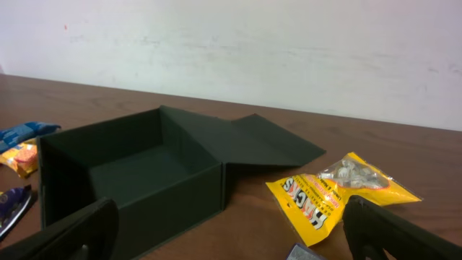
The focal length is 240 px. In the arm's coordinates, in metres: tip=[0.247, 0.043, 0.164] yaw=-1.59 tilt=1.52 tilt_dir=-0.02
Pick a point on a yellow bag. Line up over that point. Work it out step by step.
Yellow bag: pixel (312, 196)
Spot straight below the gripper: below the picture
Gap right in the picture: about 0.103 m
Gap up in the picture: about 0.154 m
Picture right, in the arm's axes = (cos(yaw), sin(yaw)) = (cos(-1.59), sin(-1.59)) = (-0.019, -1.000)
Picture up, in the arm's axes = (-sin(yaw), cos(yaw)) = (1.000, -0.019)
Move = gap right * picture right + gap up * picture up = 0.103 * (-0.019, -1.000) + 0.154 * (1.000, -0.019) = (0.152, -0.106) m
Goal = tip + move = (0.247, 0.043) + (0.152, -0.106) = (0.399, -0.063) m
Distance to move = sqrt(0.152^2 + (-0.106)^2) = 0.185 m
Already lined up (within 0.02 m)? 0.185 >= 0.02, so no
